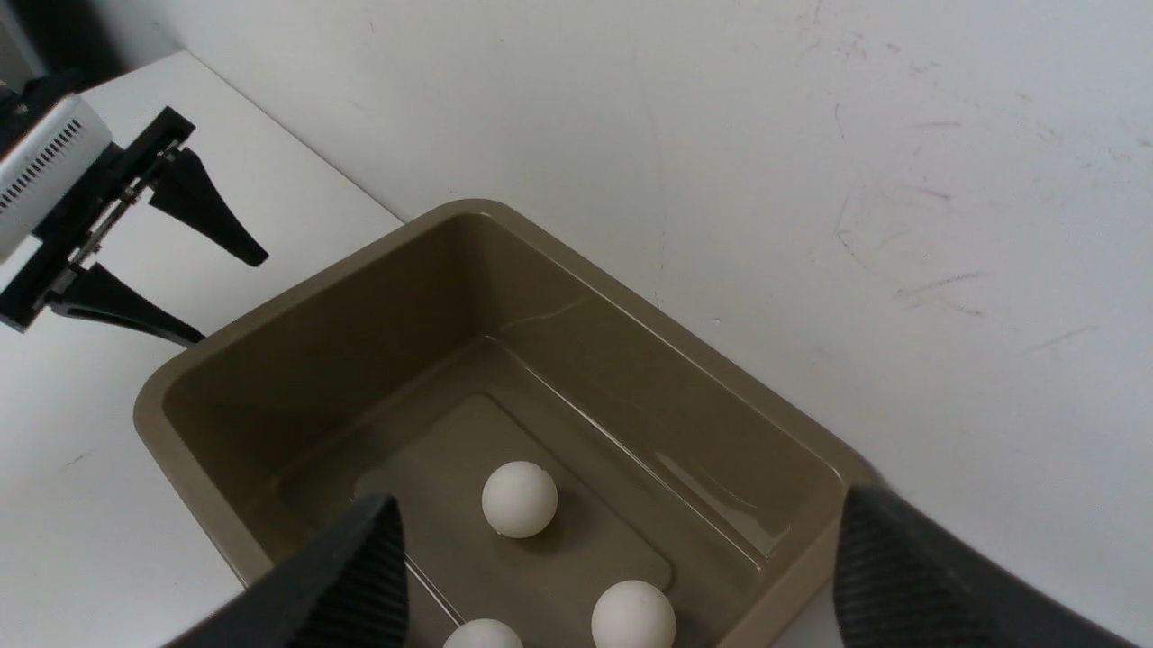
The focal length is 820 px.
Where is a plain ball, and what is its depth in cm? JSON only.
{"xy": [518, 498], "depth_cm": 42.0}
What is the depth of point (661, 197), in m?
0.38
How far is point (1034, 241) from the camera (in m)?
0.25
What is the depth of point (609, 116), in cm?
36.7
